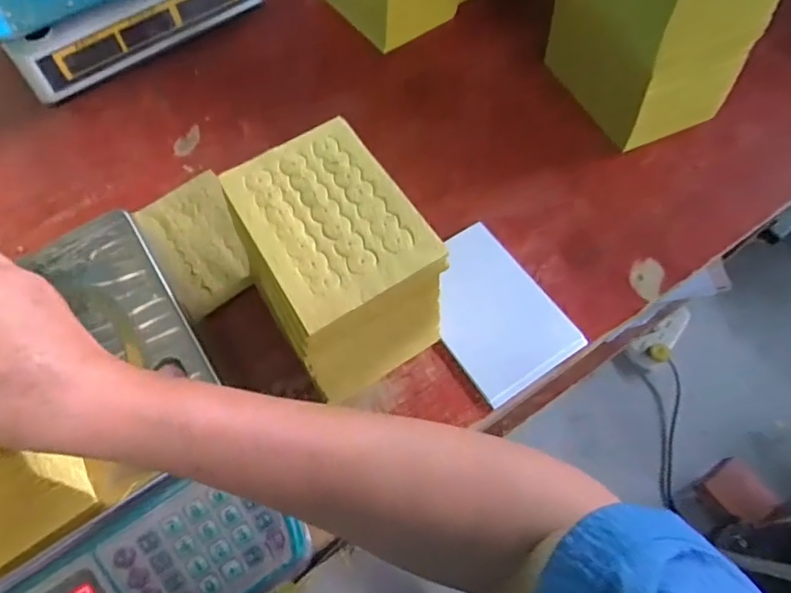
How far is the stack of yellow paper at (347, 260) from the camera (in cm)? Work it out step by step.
Opposite edges: (277, 146), (407, 361)
True size ≈ 21.4 cm
Apparent size = √((407 − 277)² + (361 − 146)²) = 251 px
Focal length ≈ 540 px
Depth = focal length × true size / apparent size = 540 × 21.4 / 251 = 46.0 cm
